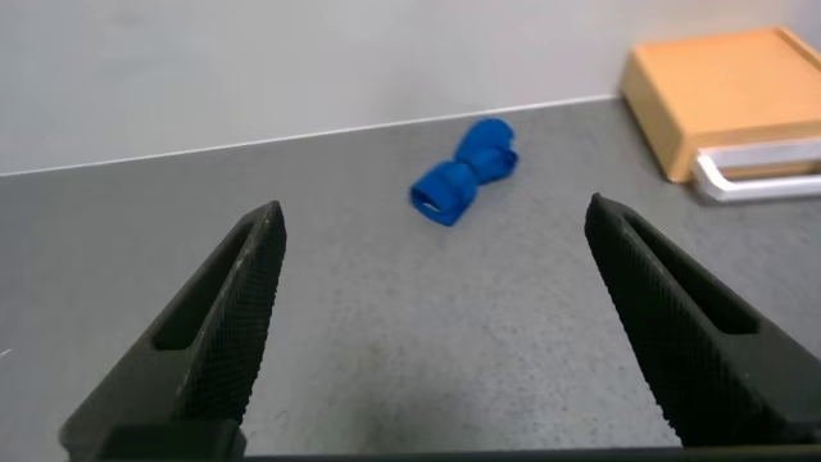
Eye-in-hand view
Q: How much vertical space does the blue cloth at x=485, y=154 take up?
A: 0.057 m.
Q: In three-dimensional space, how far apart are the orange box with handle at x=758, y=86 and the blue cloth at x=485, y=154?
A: 0.331 m.
